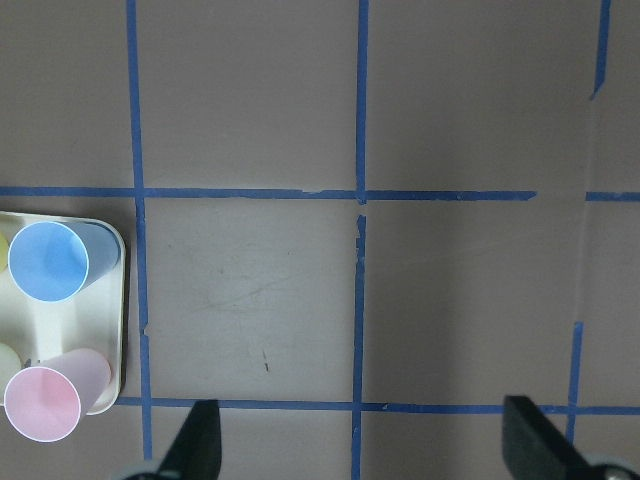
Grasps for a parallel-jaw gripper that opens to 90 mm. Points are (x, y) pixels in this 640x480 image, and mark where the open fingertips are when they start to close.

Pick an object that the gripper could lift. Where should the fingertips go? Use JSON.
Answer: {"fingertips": [[51, 213], [80, 300]]}

